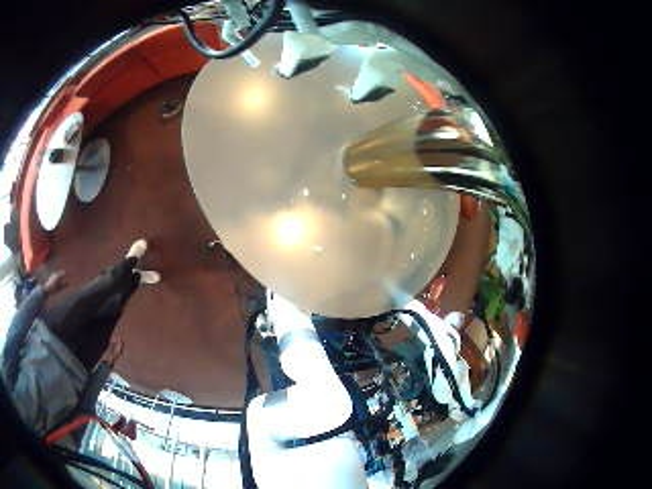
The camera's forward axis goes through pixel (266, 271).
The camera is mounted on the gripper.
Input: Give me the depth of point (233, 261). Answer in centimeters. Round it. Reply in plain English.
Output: In camera coordinates, point (233, 261) has a depth of 114 cm.
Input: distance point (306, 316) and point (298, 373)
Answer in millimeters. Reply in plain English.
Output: A straight line from point (306, 316) to point (298, 373) would be 147 mm long.
